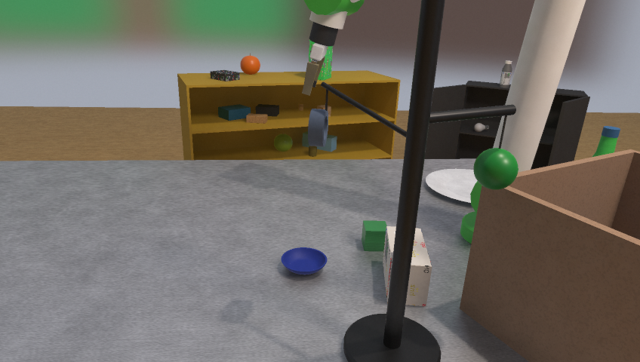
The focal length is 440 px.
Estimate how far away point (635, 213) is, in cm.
80.0
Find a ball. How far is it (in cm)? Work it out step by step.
Pixel: (496, 168)
Endpoints: (476, 159), (514, 178)
Span in the image = √((514 − 476)² + (178 − 159)²) = 42 px
True span ≈ 5.0 cm
Distance = focal length × true span / span in the image = 440 × 5.0 / 42 = 52.4 cm
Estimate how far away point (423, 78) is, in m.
0.467
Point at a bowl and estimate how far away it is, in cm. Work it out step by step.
Pixel: (303, 260)
Endpoints: (281, 260), (326, 260)
Span in the image = 326 − 281 = 45 px
True span ≈ 8.0 cm
Distance = focal length × true span / span in the image = 440 × 8.0 / 45 = 78.2 cm
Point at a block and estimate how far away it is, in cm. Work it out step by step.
Pixel: (373, 235)
Endpoints: (373, 250), (374, 221)
Span in the image = √((374 − 373)² + (250 − 221)²) = 29 px
True span ≈ 5.7 cm
Distance = focal length × true span / span in the image = 440 × 5.7 / 29 = 86.5 cm
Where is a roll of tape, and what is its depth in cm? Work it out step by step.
Pixel: (318, 127)
Endpoints: (318, 108), (318, 145)
Span in the image = 145 − 108 = 37 px
True span ≈ 4.7 cm
Distance = focal length × true span / span in the image = 440 × 4.7 / 37 = 55.9 cm
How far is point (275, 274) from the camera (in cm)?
77.5
